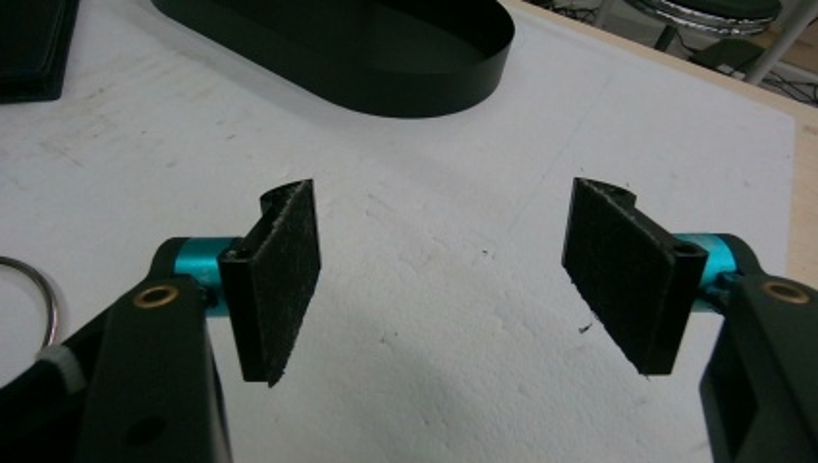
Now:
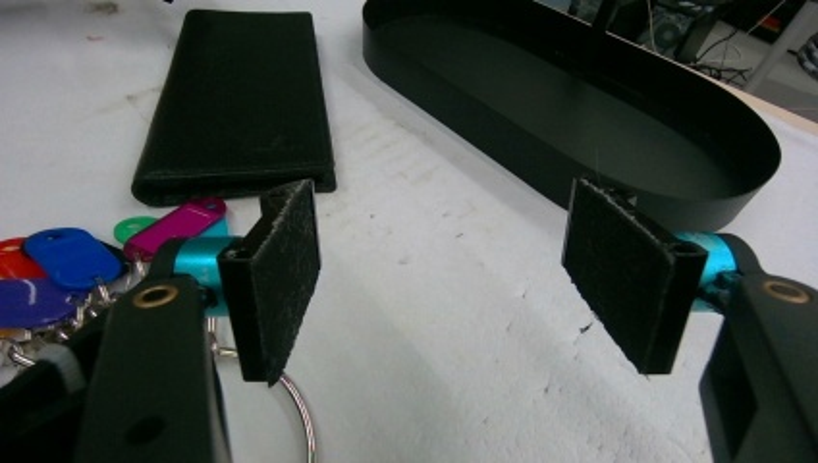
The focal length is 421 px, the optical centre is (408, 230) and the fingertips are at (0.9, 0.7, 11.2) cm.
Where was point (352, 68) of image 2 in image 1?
[136, 8]
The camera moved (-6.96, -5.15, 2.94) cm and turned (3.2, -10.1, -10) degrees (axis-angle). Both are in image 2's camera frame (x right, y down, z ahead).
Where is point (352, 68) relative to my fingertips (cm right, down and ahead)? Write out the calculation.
Match in image 1: (136, 8)
Lens distortion: small
Corrected for the turn = (136, 8) rotated by (-3.2, 10.1, 10) degrees = (271, 21)
Shift in x = 271 − 352 = -81 px
Pixels from centre = 271 − 408 = -137 px
Depth = (focal length × move right − pixels from centre × move ahead) / shift = (421 × (-6.96) − (-137) × 2.94) / (-81) = (-2930.16 − (-402.78)) / (-81) = -2527.38 / (-81) = 31.2 cm
Right of the camera = (x − centre x) × depth / focal length = (352 − 408) × 31.2 / 421 = -4.2 cm
Down from the camera = (y − centre y) × depth / focal length = (68 − 230) × 31.2 / 421 = -12.0 cm
From the fingertips = (right, down, depth) − fingertips = (-4.2, -12.0, 31.2) − (0.9, 0.7, 11.2) = (-5.1, -12.7, 20.0) cm
If I closed now, would that point be between the fingertips? no
